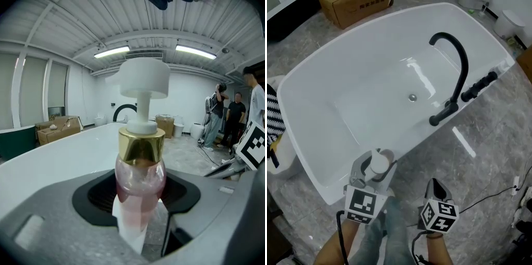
Identify the one closer to the camera: the spot at pixel (97, 100) or the spot at pixel (205, 143).
I'd say the spot at pixel (205, 143).
Depth estimate for the spot at pixel (98, 110), please.
It's about 13 ft away.
For this image, determine the depth of the spot at pixel (189, 154).
5 ft or so.
